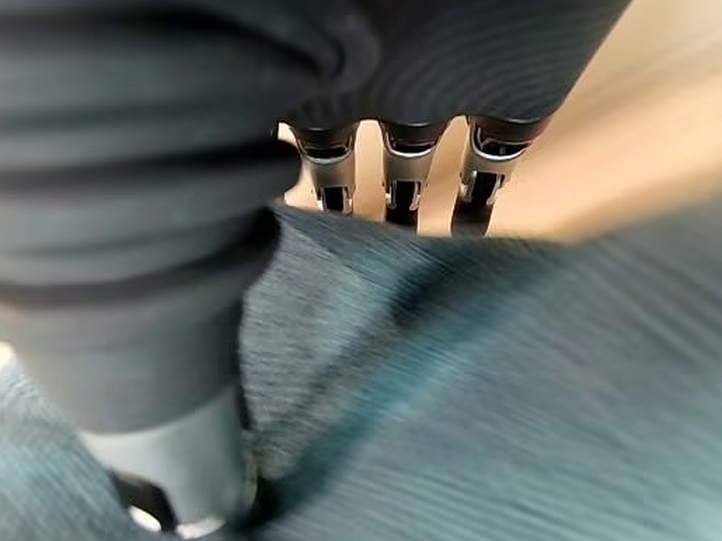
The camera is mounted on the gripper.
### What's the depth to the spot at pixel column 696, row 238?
2.9 in.

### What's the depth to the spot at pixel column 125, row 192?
1.8 in.

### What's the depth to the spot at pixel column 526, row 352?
3.4 in.

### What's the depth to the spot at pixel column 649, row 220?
3.4 in.

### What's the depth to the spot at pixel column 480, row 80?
2.9 in.

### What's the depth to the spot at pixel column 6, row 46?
1.4 in.

